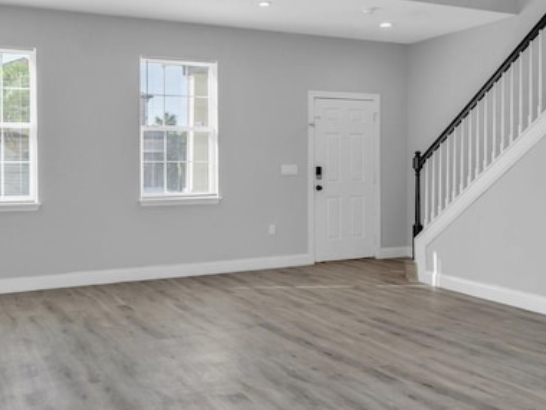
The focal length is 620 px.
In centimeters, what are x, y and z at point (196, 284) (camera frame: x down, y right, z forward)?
(78, -77, 626)

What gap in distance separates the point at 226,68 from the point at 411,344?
149 inches

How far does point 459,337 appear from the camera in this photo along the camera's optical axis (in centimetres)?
439

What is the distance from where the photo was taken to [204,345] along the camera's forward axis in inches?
165

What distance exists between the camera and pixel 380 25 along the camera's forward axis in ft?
21.8

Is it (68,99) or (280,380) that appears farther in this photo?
(68,99)

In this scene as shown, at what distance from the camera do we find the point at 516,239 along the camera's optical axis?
531 cm

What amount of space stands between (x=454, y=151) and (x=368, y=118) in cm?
178

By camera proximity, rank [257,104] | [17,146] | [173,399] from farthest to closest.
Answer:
[257,104] → [17,146] → [173,399]

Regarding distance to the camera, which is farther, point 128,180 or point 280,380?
point 128,180

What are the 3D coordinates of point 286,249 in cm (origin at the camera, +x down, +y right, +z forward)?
(51, 16, 728)

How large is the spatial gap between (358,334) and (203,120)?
10.7 ft

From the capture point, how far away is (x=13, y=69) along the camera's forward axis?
19.3ft

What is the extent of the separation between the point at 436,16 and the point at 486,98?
1008 mm

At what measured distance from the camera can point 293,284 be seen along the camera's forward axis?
628 cm

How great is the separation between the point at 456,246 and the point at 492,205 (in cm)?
60

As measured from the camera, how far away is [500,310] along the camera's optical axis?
519 cm

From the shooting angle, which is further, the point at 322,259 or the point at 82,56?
the point at 322,259

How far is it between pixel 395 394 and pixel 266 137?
4.20 metres

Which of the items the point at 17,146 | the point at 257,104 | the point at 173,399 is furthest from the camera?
the point at 257,104

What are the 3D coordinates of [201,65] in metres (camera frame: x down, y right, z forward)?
(-1.52, -0.78, 6.70)

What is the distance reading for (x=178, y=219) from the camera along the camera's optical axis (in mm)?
6615

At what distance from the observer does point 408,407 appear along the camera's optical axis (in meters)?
3.13
